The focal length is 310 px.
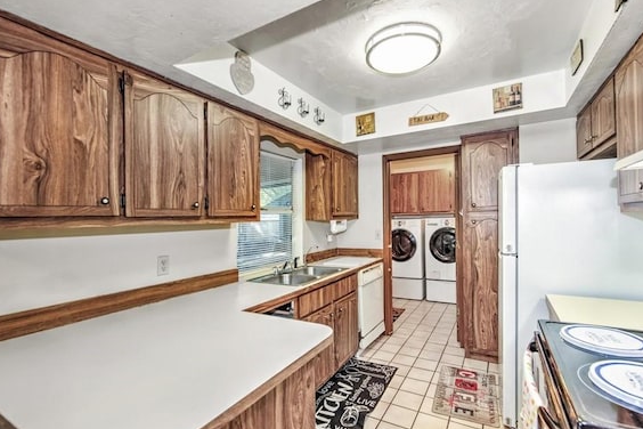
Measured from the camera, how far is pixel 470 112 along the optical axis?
2595 mm

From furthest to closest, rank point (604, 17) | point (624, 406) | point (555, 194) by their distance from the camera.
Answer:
point (555, 194) → point (604, 17) → point (624, 406)

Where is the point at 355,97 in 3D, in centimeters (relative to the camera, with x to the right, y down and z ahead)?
(29, -102, 274)

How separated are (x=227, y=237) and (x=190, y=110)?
94cm

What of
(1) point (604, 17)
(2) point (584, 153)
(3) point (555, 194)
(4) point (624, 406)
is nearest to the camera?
(4) point (624, 406)

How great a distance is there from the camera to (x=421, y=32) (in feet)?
5.52

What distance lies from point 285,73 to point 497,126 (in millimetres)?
1887

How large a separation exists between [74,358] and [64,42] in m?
1.23

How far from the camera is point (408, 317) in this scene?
4253mm

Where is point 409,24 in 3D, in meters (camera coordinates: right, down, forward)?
(0.47, -1.02, 1.69)

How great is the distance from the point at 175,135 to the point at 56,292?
925 millimetres

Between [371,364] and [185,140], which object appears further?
[371,364]

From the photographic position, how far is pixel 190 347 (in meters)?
1.15

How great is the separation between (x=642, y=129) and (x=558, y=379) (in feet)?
3.95

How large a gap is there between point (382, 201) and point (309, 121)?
144cm

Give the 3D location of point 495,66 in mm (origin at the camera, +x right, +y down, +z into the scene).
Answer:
(1227, -1043, 2219)

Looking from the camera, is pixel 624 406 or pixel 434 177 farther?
pixel 434 177

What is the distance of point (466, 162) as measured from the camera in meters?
3.05

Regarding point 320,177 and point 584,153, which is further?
point 320,177

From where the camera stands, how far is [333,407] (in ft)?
7.24

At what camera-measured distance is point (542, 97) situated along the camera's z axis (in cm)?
236

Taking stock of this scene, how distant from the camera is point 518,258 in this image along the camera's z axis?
1972 mm

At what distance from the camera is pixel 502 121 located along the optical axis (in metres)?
2.62
